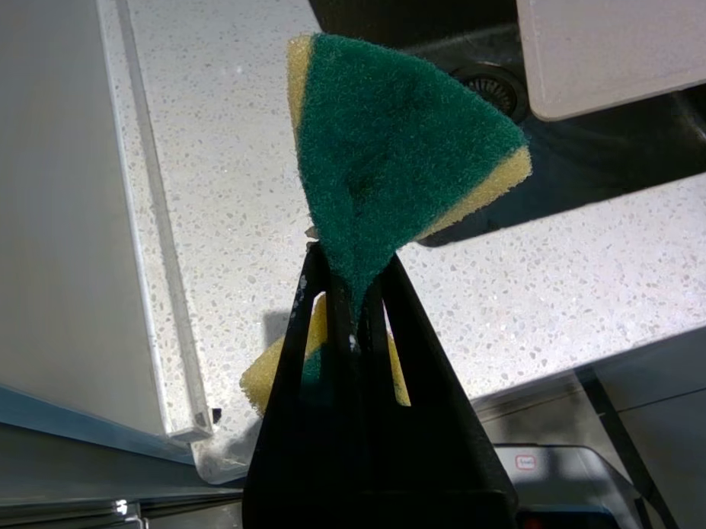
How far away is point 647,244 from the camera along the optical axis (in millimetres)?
347

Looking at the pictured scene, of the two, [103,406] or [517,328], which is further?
[517,328]

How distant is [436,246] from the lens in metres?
0.343

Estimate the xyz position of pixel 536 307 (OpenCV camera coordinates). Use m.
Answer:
(0.115, 0.027, 0.323)

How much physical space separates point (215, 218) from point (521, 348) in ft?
0.720

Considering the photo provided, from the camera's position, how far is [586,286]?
0.331m

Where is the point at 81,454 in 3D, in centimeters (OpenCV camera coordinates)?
(-11.6, 8.1, 19.8)

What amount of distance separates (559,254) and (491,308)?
6.3cm

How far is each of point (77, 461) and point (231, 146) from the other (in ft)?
0.816

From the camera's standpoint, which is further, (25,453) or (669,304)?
(669,304)

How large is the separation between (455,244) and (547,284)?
0.063 meters

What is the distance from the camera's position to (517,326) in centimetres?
31.7

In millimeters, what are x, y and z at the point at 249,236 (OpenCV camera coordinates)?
(-72, -20, 339)

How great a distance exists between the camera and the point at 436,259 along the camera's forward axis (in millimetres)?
334

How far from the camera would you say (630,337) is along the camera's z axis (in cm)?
31.8

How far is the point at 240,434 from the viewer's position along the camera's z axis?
28.2 centimetres

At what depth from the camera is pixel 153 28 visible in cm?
42.2

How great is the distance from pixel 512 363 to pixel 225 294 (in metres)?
0.184

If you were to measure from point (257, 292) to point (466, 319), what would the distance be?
134mm

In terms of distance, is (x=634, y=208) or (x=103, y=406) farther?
(x=634, y=208)

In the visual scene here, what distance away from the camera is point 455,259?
13.20 inches
